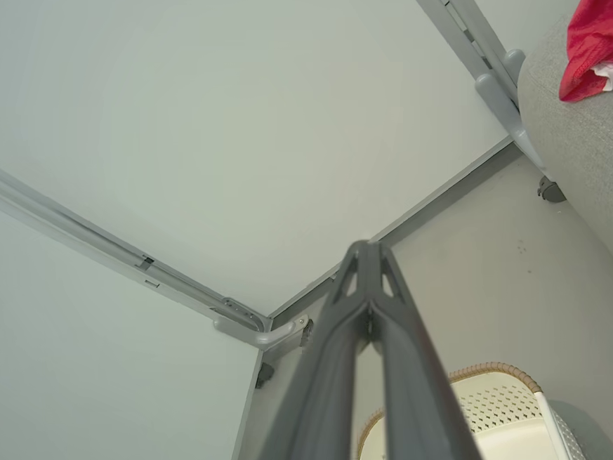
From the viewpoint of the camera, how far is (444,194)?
915 mm

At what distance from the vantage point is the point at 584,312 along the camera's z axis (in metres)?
0.469

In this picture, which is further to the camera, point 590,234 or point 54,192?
point 54,192

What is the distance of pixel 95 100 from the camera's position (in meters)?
0.800

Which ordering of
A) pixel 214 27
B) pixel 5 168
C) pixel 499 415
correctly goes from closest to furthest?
pixel 499 415 → pixel 214 27 → pixel 5 168

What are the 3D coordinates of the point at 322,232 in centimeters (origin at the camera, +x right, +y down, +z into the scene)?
(4.6, 0.6, 95.3)

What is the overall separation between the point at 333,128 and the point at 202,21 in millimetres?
323

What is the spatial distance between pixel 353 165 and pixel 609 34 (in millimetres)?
602

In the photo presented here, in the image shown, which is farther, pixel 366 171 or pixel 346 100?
pixel 366 171

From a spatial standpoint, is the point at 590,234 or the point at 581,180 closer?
the point at 581,180

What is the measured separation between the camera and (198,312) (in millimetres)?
1036

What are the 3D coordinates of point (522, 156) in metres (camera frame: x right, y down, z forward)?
(0.514, -0.175, 0.755)

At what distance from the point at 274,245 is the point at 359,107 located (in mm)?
455

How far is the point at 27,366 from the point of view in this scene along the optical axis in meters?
0.736

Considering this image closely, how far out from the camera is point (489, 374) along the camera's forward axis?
1.321 ft

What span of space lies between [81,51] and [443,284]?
89.7cm

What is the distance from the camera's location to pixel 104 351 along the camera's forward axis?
2.738 ft

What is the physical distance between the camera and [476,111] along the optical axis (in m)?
0.703

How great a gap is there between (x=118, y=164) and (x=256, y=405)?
0.782 m

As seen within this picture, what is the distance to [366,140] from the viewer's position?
2.552 feet

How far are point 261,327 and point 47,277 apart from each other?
1.931ft

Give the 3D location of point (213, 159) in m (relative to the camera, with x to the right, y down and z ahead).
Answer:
(-0.217, -0.168, 0.858)

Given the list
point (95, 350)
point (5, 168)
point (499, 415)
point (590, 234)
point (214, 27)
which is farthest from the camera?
point (5, 168)
